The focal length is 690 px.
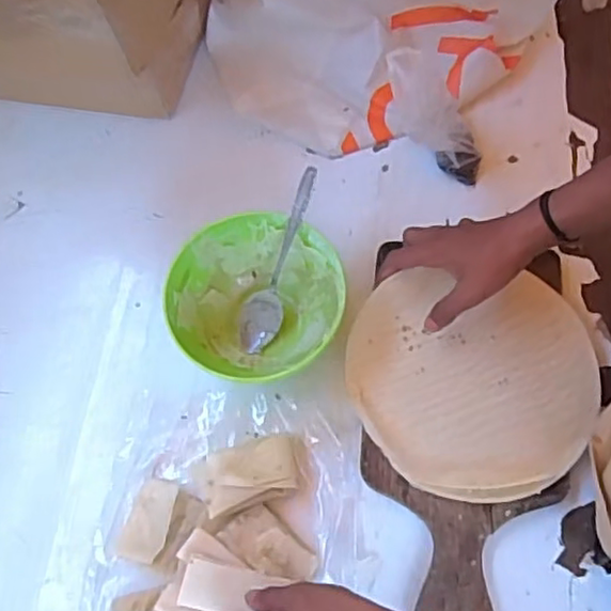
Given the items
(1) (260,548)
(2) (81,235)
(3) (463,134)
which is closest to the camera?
(1) (260,548)

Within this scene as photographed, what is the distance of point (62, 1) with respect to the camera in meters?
0.57

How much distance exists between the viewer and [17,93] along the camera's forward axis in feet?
2.49

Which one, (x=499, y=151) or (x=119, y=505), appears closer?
(x=119, y=505)

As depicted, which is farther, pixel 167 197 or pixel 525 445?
pixel 167 197

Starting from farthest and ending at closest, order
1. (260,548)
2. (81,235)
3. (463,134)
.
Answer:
(81,235) → (463,134) → (260,548)

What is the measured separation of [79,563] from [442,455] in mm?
314

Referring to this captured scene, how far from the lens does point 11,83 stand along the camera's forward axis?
73.4 centimetres

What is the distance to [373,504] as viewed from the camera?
0.58 m

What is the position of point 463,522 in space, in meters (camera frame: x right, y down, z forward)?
(0.125, 0.173, 0.553)

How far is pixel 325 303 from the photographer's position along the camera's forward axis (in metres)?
0.62

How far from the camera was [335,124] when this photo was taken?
0.71 meters

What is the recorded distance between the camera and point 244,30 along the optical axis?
0.72 m

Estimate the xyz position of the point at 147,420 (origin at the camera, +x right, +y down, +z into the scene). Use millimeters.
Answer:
(-140, 102, 620)

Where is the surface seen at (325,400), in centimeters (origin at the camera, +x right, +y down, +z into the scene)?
(1.7, 8.3, 61.0)

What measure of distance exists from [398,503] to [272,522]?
0.10 meters

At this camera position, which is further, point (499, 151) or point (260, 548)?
point (499, 151)

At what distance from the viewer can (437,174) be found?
0.68 m

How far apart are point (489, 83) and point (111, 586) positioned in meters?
0.58

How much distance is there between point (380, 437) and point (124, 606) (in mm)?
243

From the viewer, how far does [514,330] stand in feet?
1.98

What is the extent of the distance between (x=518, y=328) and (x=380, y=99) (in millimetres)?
273

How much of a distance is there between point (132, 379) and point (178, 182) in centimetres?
21.0
